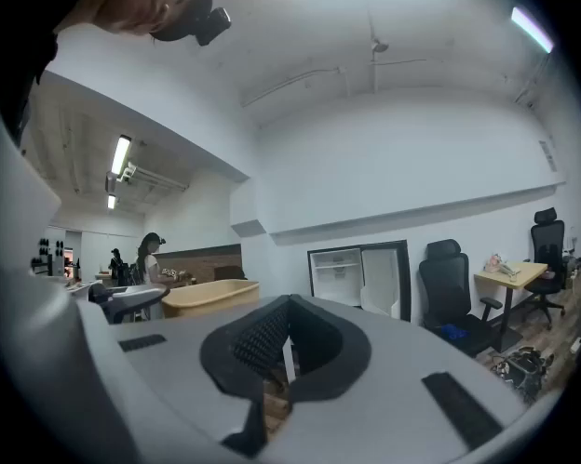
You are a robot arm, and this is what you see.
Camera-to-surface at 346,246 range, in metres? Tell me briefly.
Approximately 0.98 m.
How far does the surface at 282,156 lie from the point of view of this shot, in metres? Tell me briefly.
Around 1.60 m.
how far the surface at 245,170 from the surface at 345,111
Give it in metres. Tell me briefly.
Somewhere around 1.43 m.
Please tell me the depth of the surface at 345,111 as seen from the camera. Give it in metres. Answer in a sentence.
It's roughly 1.33 m from the lens.
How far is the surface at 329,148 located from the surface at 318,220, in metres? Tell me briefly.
About 0.83 m.
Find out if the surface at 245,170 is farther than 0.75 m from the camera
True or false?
True
